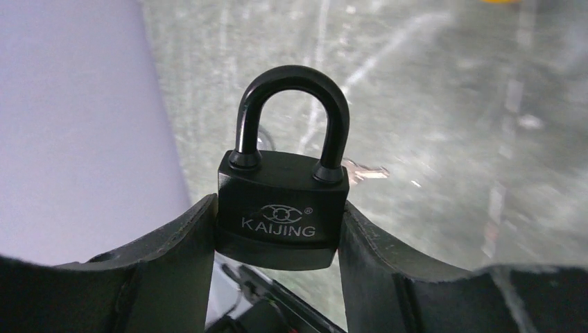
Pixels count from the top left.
Input: versus the key, is the black padlock farther or closer in camera depth? Format: JSON
Output: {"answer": "closer"}
Input: Is the gripper opening of 68 mm too narrow to fit around the black padlock? Format: JSON
Output: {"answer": false}
